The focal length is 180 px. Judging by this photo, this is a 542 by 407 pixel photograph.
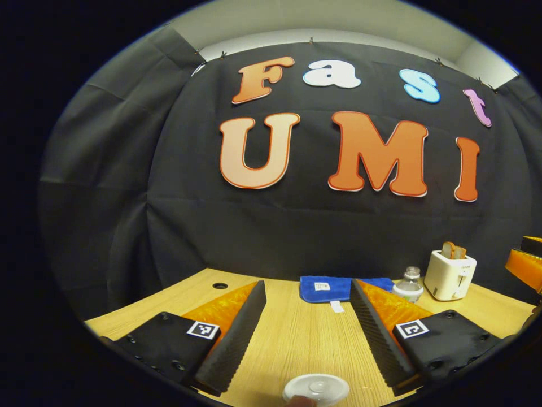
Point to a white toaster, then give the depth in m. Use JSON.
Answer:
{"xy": [450, 275], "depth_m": 0.289}

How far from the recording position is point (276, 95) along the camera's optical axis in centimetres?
59.1

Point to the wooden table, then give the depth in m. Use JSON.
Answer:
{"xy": [294, 339], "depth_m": 0.301}

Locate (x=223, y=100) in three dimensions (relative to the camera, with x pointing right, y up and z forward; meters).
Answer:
(-0.227, 0.492, 0.644)

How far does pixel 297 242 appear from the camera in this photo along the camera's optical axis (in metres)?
0.623

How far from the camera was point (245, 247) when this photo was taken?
671mm

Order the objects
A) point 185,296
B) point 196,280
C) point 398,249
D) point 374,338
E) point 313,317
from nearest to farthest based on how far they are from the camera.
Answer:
point 374,338, point 313,317, point 185,296, point 398,249, point 196,280

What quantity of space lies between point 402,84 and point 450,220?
2.259 feet

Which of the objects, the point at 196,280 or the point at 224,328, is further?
the point at 196,280

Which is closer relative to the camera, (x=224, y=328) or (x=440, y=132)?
(x=224, y=328)

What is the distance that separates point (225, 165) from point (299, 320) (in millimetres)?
626

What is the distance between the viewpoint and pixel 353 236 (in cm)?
56.7

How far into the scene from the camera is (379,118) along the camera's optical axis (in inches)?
19.67

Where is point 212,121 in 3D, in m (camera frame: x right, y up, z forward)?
(-0.261, 0.382, 0.662)

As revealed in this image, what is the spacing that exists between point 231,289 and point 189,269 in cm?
26.7

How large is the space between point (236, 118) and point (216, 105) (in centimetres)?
14.8

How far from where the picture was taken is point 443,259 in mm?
347

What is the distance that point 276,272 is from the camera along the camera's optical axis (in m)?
0.659

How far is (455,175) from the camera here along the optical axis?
0.407 meters

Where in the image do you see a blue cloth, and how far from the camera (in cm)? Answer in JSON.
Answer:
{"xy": [333, 288], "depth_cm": 53.0}
